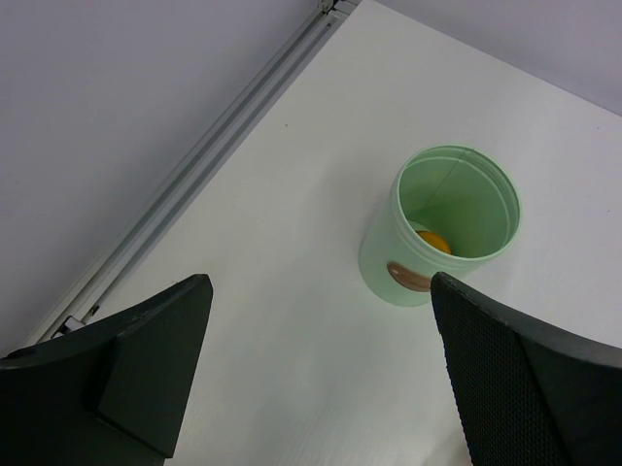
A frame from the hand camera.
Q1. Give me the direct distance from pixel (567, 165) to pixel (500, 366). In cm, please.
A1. It comes to 53.7 centimeters.

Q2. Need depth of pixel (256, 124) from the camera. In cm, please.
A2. Close to 51.4 centimeters.

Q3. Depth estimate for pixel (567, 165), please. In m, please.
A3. Estimated at 0.517 meters.

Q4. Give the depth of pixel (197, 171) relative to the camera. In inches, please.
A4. It's about 19.2 inches away.

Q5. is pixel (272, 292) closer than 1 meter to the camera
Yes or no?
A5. Yes

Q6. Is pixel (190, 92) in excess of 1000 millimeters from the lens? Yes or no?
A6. No

